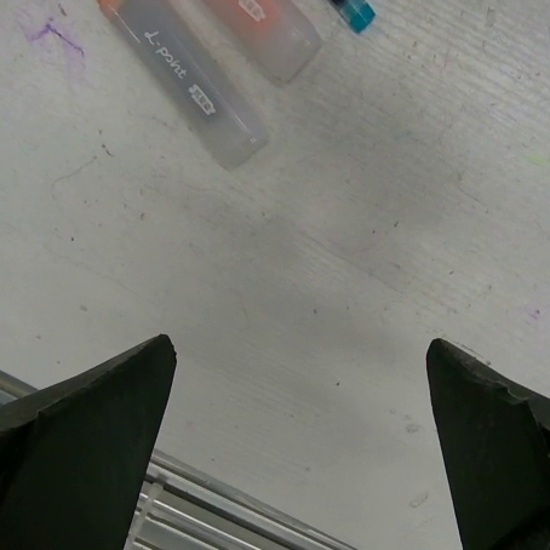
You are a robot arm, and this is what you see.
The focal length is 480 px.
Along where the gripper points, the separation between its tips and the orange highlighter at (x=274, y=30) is 0.11 metres.
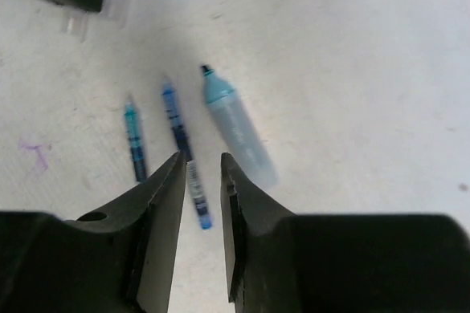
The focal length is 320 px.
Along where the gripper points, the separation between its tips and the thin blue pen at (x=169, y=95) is 0.07 metres.
